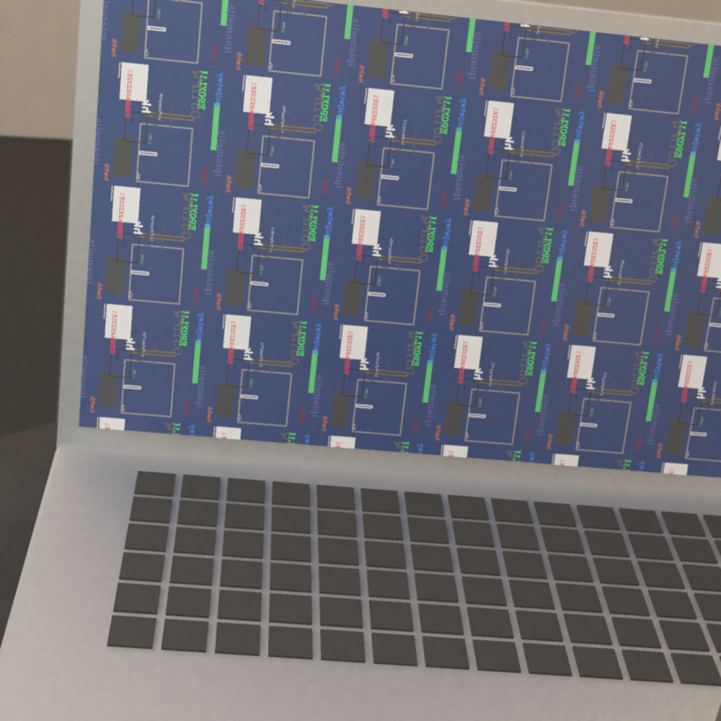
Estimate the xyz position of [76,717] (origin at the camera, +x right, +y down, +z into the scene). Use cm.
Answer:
(-9.4, 11.8, 45.6)

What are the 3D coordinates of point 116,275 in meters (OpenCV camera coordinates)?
(-0.102, -0.036, 0.579)

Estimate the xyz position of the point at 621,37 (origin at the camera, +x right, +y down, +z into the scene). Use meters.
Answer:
(0.107, -0.133, 0.568)

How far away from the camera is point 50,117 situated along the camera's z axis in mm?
3272

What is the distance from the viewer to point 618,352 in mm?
603

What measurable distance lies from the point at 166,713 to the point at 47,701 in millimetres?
40

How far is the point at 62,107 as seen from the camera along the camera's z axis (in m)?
3.264

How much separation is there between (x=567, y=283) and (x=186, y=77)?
18.2 cm

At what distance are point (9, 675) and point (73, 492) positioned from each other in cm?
11.1

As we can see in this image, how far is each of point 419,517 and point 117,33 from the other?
0.233 meters

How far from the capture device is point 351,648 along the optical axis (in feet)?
1.644

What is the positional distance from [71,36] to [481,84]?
2.788 m

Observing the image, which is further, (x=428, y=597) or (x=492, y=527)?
(x=492, y=527)

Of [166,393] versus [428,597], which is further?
[166,393]

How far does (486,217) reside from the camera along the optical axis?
0.583 metres

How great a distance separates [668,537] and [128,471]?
9.11 inches

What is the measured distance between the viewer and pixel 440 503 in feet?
1.937

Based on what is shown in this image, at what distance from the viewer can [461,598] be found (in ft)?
1.759

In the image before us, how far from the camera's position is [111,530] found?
1.796 feet

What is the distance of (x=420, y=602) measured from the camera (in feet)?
1.742
